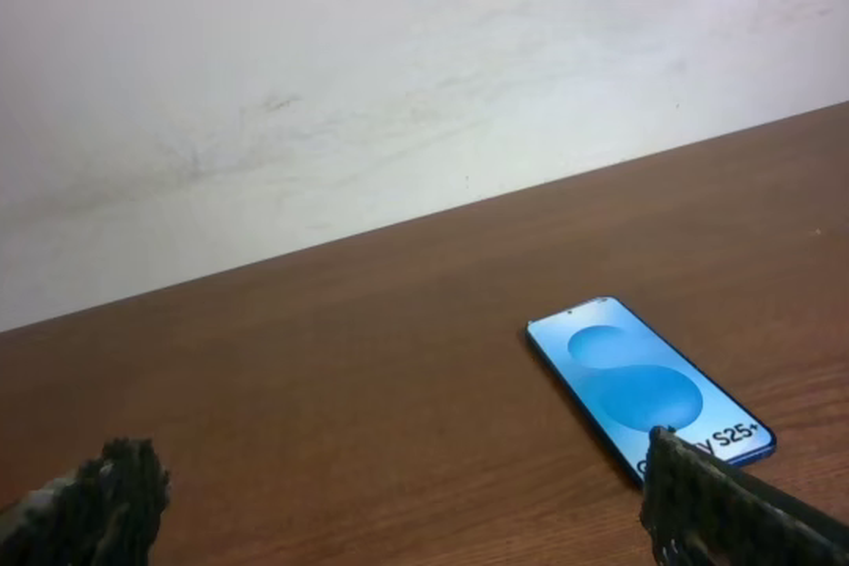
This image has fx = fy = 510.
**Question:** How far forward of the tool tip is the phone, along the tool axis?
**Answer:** Ignoring sideways offset, the phone is ahead of the fingertips along the gripper's axis by 18 centimeters.

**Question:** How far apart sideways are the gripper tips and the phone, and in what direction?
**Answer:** To line the gripper up with the phone, it needs to move 14 centimeters to the right.

